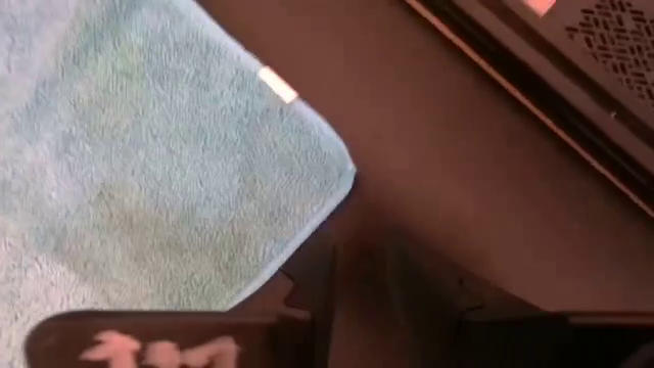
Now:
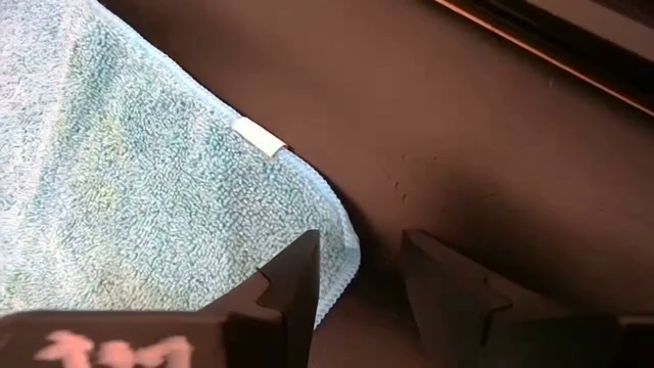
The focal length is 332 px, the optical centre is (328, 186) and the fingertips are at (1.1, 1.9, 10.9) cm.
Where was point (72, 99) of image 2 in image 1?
[85, 20]
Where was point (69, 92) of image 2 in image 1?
[83, 12]
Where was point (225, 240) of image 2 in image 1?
[238, 165]
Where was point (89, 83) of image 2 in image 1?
[107, 8]
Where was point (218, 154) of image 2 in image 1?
[239, 95]
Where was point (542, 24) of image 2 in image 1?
[496, 50]
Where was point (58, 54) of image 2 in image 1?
out of view
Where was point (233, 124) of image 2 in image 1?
[258, 71]
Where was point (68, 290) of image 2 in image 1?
[59, 201]
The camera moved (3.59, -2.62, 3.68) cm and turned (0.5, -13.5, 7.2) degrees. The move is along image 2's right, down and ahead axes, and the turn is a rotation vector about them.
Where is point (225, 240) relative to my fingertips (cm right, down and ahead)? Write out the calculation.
Same point in image 1: (238, 165)
Lens distortion: small
Corrected for the turn = (238, 165) rotated by (-0.5, 13.5, -7.2) degrees = (317, 175)
Shift in x = 317 - 225 = 92 px
Pixels from centre = 317 - 328 = -11 px
Depth = (focal length × move right - pixels from centre × move ahead) / shift = (332 × 3.59 - (-11) × 3.68) / 92 = (1191.88 - (-40.48)) / 92 = 1232.36 / 92 = 13.4 cm
Right of the camera = (x - centre x) × depth / focal length = (225 - 328) × 13.4 / 332 = -4.2 cm
Down from the camera = (y - centre y) × depth / focal length = (240 - 186) × 13.4 / 332 = 2.2 cm
Offset = (right, down, depth) - fingertips = (-4.2, 2.2, 13.4) - (1.1, 1.9, 10.9) = (-5.3, 0.3, 2.5) cm
Between the fingers? no
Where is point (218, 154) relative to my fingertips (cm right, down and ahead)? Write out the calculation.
Same point in image 1: (239, 95)
Lens distortion: small
Corrected for the turn = (239, 95) rotated by (-0.5, 13.5, -7.2) degrees = (309, 108)
Shift in x = 309 - 218 = 91 px
Pixels from centre = 309 - 328 = -19 px
Depth = (focal length × move right - pixels from centre × move ahead) / shift = (332 × 3.59 - (-19) × 3.68) / 91 = (1191.88 - (-69.92)) / 91 = 1261.8 / 91 = 13.9 cm
Right of the camera = (x - centre x) × depth / focal length = (218 - 328) × 13.9 / 332 = -4.6 cm
Down from the camera = (y - centre y) × depth / focal length = (154 - 186) × 13.9 / 332 = -1.3 cm
Offset = (right, down, depth) - fingertips = (-4.6, -1.3, 13.9) - (1.1, 1.9, 10.9) = (-5.7, -3.2, 3.0) cm
Between the fingers? no
